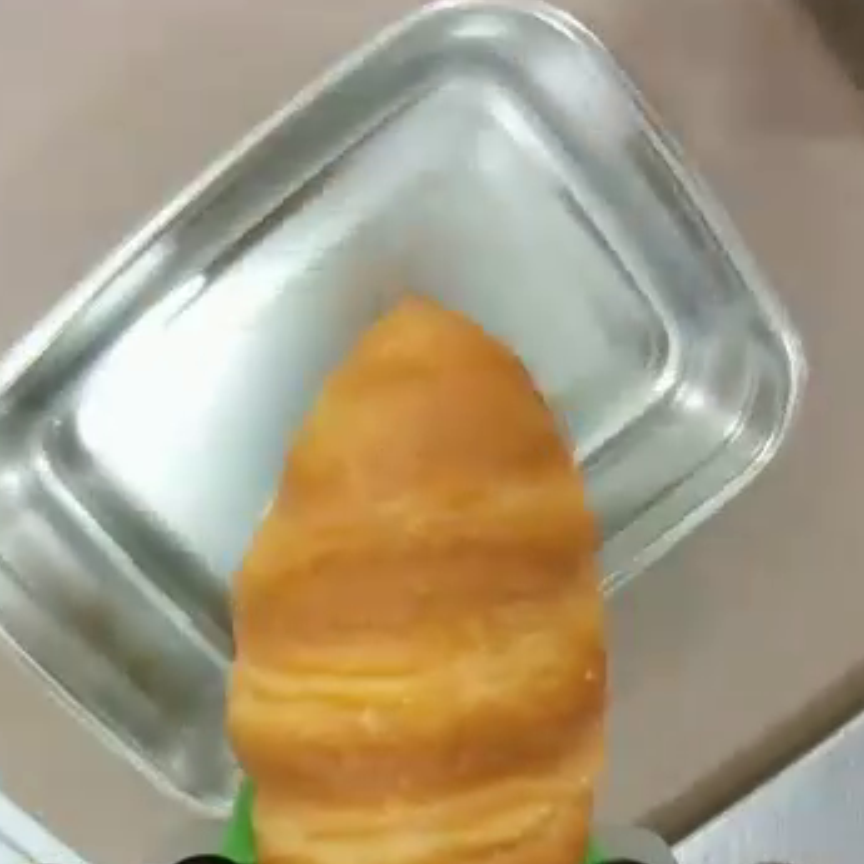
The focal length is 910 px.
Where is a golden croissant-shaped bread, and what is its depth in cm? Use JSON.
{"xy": [416, 604], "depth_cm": 9.8}
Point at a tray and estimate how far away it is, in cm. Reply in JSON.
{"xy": [479, 164], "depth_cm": 21.6}
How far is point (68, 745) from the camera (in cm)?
28.0
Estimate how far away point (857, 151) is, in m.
0.224
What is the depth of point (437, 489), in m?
0.100
